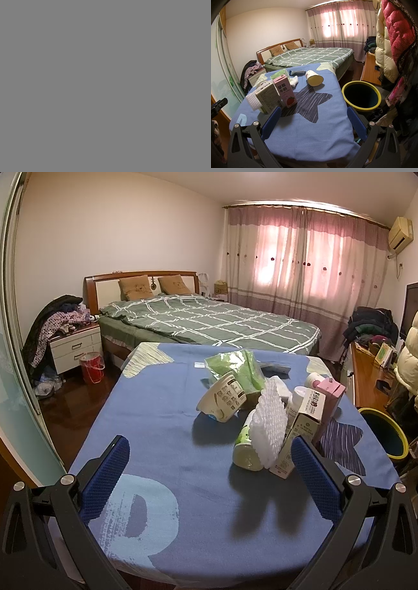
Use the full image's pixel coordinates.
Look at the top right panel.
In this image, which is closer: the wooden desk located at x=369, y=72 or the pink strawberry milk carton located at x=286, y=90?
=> The pink strawberry milk carton
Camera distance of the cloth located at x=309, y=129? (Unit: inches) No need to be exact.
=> 9 in
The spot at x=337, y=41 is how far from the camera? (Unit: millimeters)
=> 2798 mm
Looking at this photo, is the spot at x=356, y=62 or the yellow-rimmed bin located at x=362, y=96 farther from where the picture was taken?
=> The spot at x=356, y=62
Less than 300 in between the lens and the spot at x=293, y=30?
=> Yes
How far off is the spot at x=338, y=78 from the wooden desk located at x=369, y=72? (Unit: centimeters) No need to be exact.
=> 63 cm
